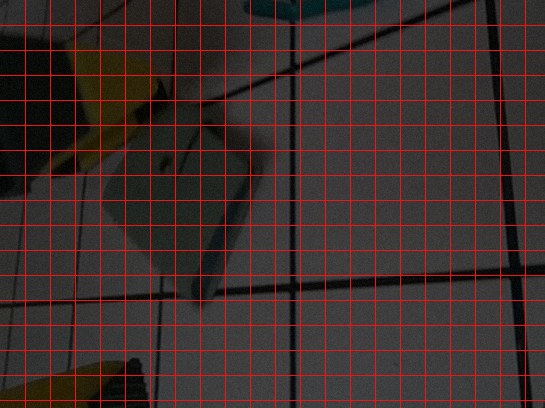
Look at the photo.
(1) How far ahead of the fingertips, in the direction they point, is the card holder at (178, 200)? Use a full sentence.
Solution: The fingertips would draw even with the card holder at (178, 200) after a forward move of 18.8 centimetres.
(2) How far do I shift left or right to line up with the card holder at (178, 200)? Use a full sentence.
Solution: The lateral offset of the card holder at (178, 200) from the gripper fingertips is 8.0 centimetres to the left.
